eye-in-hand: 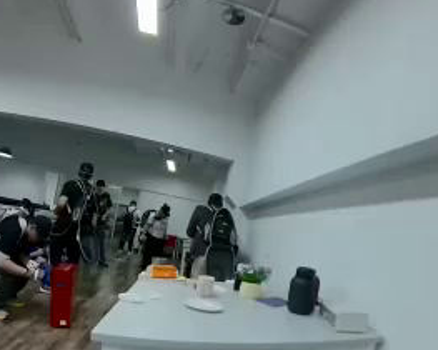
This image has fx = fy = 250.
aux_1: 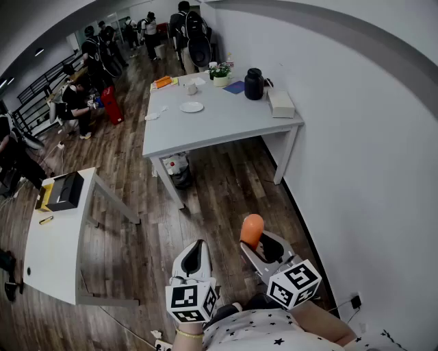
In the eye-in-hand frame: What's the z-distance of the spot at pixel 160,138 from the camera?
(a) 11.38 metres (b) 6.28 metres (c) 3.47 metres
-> c
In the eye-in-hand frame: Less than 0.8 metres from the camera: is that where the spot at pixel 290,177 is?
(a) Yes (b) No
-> b
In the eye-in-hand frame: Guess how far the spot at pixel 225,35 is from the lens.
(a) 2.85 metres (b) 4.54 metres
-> a
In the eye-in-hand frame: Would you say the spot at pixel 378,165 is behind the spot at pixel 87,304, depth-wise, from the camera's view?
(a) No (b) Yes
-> a
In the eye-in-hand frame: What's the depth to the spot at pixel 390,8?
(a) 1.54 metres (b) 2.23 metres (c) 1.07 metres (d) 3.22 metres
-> c
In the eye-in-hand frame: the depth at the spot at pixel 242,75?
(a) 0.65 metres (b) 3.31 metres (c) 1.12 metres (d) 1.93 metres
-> b
